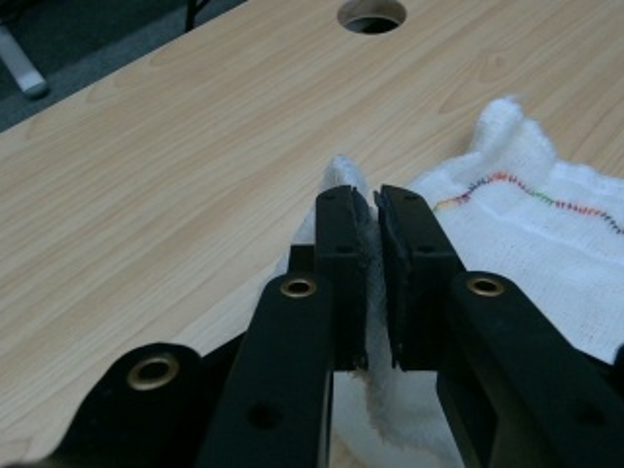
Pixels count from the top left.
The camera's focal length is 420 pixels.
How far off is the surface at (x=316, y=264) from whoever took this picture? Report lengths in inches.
Approximately 3.2in
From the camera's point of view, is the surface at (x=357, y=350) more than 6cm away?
Yes
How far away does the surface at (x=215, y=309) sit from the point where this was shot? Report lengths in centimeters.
Approximately 19.1cm
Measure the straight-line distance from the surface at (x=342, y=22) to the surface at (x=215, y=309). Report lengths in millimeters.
Approximately 230mm
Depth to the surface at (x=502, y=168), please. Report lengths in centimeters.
Approximately 20.7cm
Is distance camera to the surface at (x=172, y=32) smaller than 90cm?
No
